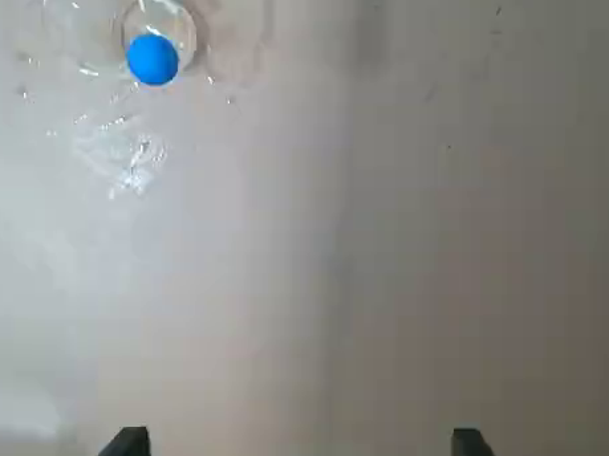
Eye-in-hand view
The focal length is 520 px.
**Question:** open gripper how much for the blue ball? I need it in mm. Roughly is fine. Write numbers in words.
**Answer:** Thirty-four millimetres.

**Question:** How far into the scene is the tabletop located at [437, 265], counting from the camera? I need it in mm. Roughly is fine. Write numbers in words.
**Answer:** Five hundred sixty-six millimetres.

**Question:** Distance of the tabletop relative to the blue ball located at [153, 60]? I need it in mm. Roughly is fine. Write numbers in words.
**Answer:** Three hundred fifty-three millimetres.

